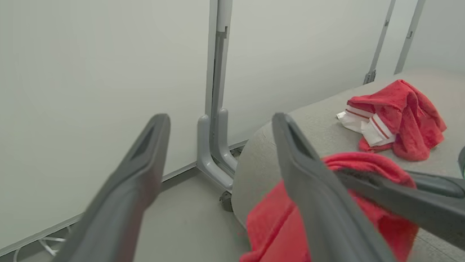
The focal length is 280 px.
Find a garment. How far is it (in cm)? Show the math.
Location: (396, 118)
Edge pixels: (373, 94), (420, 160)
Span in pixels = √((420 - 373)² + (160 - 94)²) = 81 px
Physical span ≈ 13.2 cm
Distance = focal length · physical span / span in pixels = 280 · 13.2 / 81 = 45.6 cm
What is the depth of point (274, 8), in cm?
83.6
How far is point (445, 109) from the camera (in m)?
0.634
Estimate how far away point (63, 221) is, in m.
0.633
